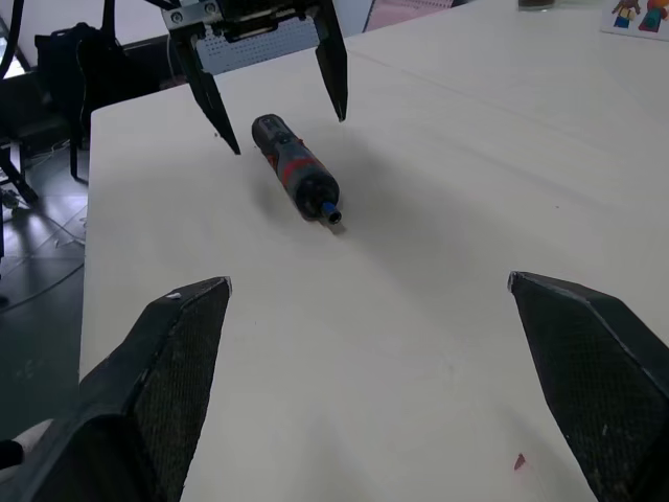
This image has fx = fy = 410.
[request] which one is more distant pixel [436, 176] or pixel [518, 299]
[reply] pixel [436, 176]
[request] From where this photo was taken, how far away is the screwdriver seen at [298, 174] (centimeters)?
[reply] about 29.4 centimeters
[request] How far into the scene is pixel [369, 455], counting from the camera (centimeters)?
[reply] about 15.9 centimeters
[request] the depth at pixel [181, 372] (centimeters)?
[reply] about 7.1 centimeters
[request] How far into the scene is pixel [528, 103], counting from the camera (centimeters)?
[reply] about 39.1 centimeters
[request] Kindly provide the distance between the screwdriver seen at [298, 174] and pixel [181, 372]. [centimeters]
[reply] about 23.6 centimeters
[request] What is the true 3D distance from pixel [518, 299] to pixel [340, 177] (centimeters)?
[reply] about 24.9 centimeters
